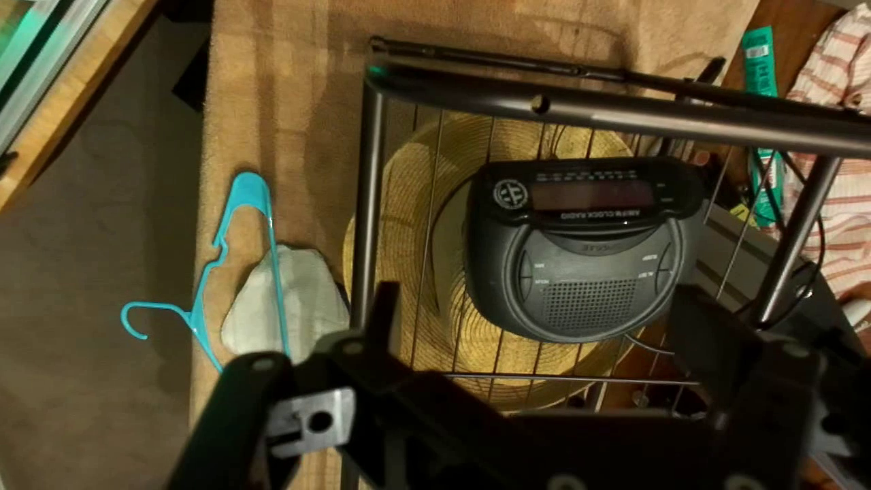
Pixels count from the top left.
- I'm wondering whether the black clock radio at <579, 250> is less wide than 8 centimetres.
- no
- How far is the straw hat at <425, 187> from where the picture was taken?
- roughly 47.1 centimetres
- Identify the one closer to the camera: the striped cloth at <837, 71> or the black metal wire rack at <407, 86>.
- the black metal wire rack
